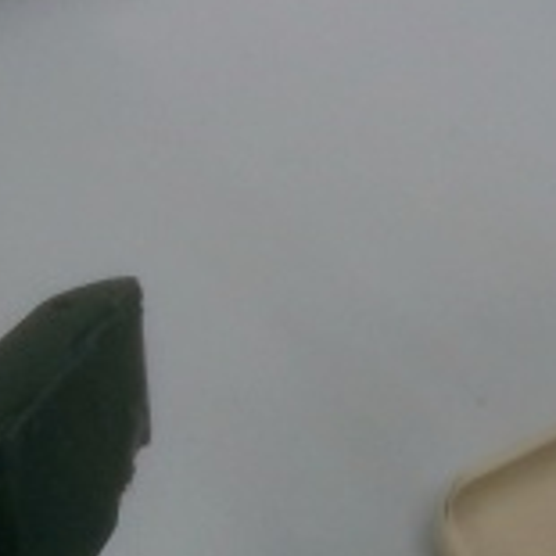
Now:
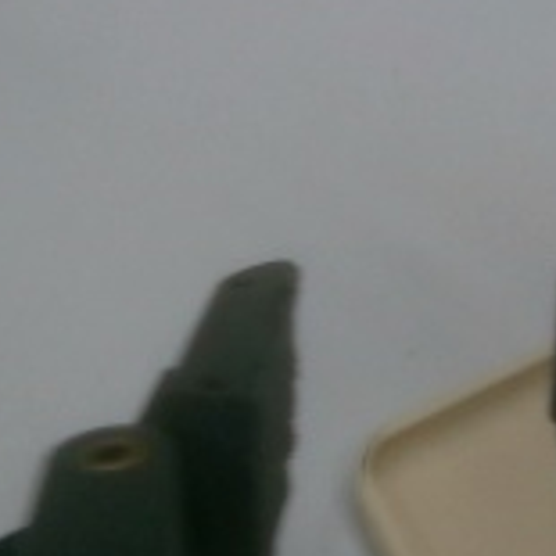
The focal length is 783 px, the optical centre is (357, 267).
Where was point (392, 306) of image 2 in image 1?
[463, 356]
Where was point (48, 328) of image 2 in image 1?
hidden
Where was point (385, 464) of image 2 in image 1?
[468, 508]
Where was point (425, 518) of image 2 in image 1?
out of view
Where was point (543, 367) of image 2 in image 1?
out of view
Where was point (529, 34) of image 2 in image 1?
out of view
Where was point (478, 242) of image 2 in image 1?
[543, 295]
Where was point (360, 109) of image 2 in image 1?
[422, 164]
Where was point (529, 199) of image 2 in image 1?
out of view
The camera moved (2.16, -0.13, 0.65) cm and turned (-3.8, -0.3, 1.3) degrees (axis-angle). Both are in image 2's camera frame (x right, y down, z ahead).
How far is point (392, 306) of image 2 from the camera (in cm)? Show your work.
Same point in image 1: (463, 356)
Lens distortion: small
Corrected for the turn = (463, 356) rotated by (3.8, 0.3, -1.3) degrees = (468, 301)
Shift in x = 468 - 392 = 76 px
Pixels from centre = 468 - 357 = 111 px
Depth = (focal length * move right - pixels from centre * move ahead) / shift = (783 * 2.16 - 111 * 0.65) / 76 = (1691.28 - 72.15) / 76 = 1619.13 / 76 = 21.3 cm
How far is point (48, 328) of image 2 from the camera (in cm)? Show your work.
Same point in image 1: hidden, so can't triangulate
Estimated depth: about 21.2 cm
